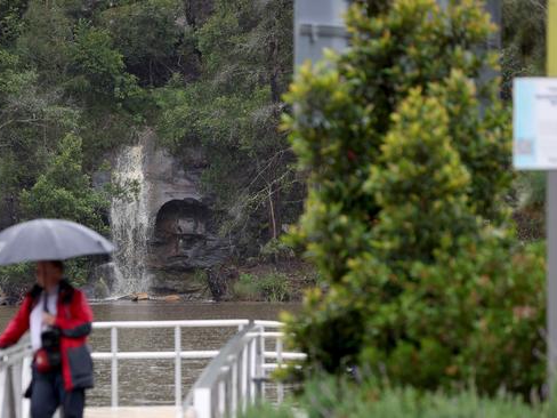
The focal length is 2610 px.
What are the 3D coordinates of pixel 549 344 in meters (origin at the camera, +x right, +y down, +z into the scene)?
(1.21, 0.60, 11.64)

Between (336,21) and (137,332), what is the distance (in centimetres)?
5975

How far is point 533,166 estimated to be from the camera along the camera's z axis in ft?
38.7

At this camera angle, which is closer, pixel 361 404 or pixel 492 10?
pixel 361 404

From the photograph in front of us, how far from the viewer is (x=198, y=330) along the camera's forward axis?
7559 cm

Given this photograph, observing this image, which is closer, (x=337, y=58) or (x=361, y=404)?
(x=361, y=404)

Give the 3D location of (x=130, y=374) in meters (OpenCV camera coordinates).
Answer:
(-2.98, 3.33, 52.74)

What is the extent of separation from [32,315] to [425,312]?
3.41 metres

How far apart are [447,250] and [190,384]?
35.9 metres

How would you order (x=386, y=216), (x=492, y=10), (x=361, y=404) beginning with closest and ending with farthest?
1. (x=361, y=404)
2. (x=386, y=216)
3. (x=492, y=10)

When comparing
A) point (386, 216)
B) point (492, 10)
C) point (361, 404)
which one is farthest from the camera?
point (492, 10)

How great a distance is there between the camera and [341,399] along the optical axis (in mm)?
12182

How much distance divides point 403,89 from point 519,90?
2901 millimetres

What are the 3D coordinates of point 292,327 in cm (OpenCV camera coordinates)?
(8, 64, 1416)

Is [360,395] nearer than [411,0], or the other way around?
[360,395]

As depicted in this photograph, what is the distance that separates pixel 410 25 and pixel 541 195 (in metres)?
3.70

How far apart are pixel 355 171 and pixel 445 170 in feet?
4.73

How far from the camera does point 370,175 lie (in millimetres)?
14079

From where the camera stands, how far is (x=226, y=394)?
14933 mm

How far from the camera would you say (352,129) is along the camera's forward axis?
47.9ft

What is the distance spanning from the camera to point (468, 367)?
12.2 meters

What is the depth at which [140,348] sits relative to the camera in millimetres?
61080

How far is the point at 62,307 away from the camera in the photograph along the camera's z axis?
15.2 meters
